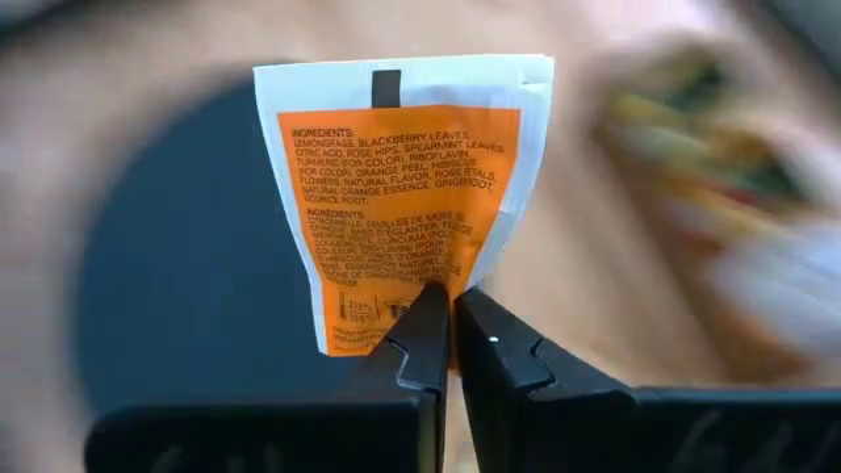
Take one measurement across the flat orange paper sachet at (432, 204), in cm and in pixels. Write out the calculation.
Actual span ≈ 5.8 cm
Edge pixels: (285, 211), (527, 200)
Span in the image = √((527 - 285)² + (211 - 200)²) = 242 px
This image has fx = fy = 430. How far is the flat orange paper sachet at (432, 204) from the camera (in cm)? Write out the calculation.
Depth = focal length · actual span / span in the image = 430 · 5.8 / 242 = 10.3 cm
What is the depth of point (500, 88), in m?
0.09
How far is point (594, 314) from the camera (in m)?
0.32
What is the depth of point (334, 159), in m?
0.10
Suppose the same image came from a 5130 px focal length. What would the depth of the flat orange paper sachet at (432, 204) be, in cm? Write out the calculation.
Depth = focal length · actual span / span in the image = 5130 · 5.8 / 242 = 123.0 cm
